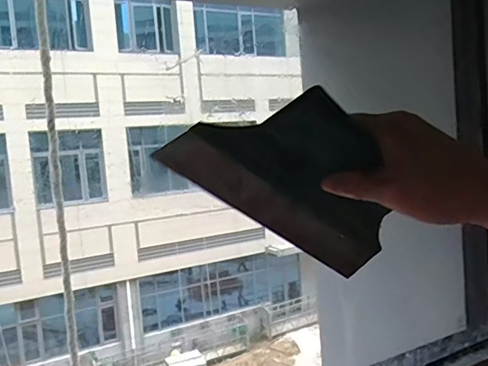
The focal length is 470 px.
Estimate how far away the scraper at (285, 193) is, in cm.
36.5
